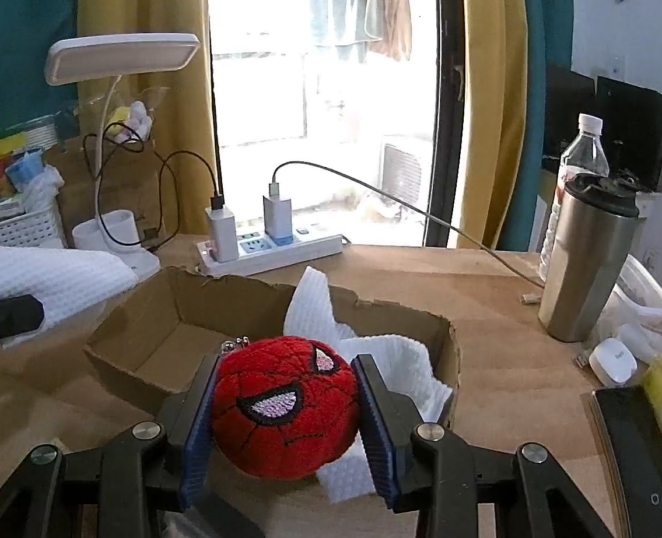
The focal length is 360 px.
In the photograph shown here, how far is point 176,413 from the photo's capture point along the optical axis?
84 mm

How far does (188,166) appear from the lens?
21.60 inches

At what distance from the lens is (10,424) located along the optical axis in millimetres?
202

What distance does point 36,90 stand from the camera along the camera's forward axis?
0.429 m

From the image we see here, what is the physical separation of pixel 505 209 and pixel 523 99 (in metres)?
0.339

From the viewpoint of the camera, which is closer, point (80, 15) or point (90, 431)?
point (90, 431)

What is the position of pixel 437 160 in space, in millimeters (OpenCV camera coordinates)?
(390, -387, 1220)

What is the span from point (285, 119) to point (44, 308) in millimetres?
1965

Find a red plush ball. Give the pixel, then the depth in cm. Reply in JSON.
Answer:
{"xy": [287, 407], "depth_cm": 9.2}

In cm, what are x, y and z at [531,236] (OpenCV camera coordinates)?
(71.2, -11.3, 112.8)

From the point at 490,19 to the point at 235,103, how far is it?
1533mm

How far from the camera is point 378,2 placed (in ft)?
4.234

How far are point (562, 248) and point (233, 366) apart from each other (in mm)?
337

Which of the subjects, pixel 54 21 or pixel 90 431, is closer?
pixel 90 431

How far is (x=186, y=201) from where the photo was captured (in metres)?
0.570

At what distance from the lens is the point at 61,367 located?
275 millimetres

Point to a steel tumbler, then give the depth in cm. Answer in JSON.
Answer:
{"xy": [584, 261], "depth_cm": 28.5}

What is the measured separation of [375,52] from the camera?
4.780 feet

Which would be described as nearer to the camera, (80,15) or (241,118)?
(80,15)

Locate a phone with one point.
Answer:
[640,465]
